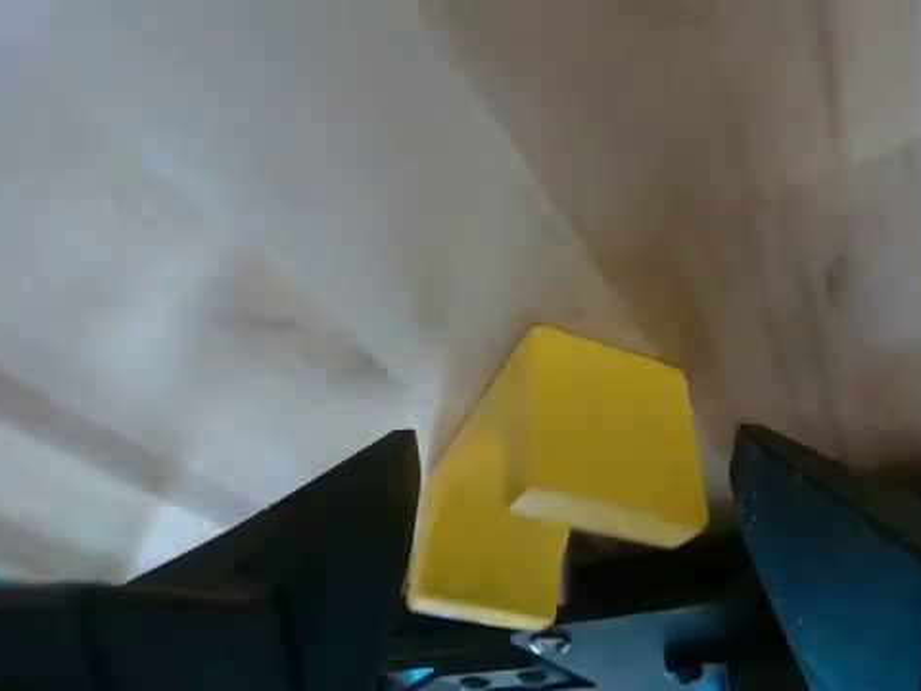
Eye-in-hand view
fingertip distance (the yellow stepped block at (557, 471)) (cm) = 2.1
